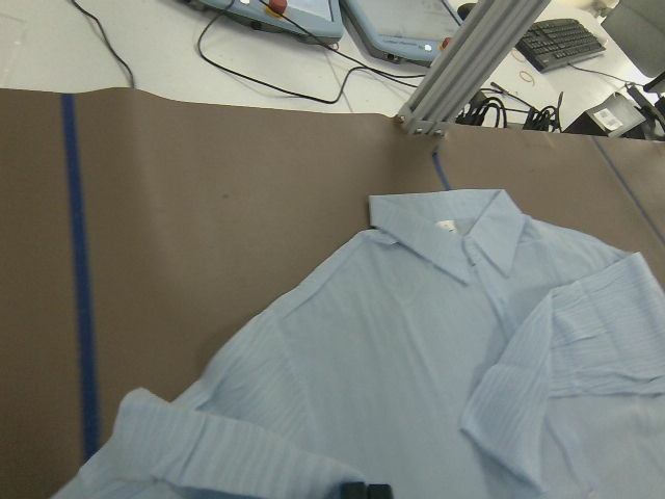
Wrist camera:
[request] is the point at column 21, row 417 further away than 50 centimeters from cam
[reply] no
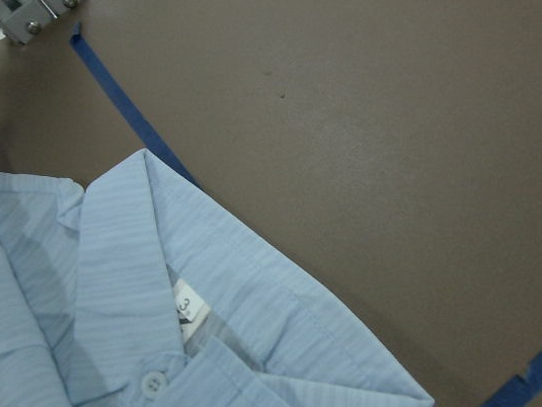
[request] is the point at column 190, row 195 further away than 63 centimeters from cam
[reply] no
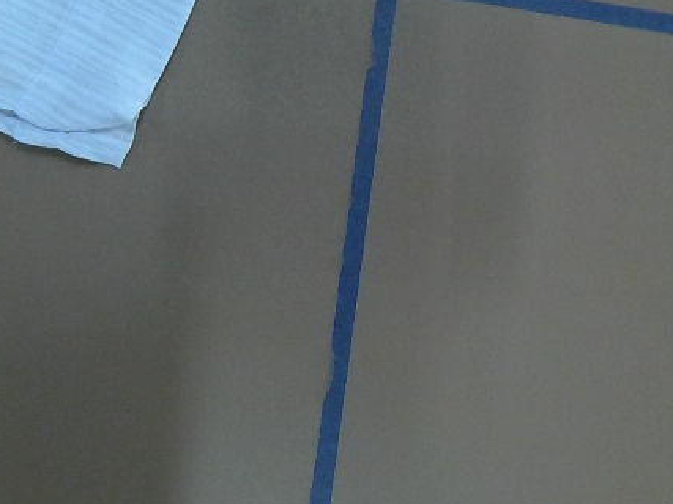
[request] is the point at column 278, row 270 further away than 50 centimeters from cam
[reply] no
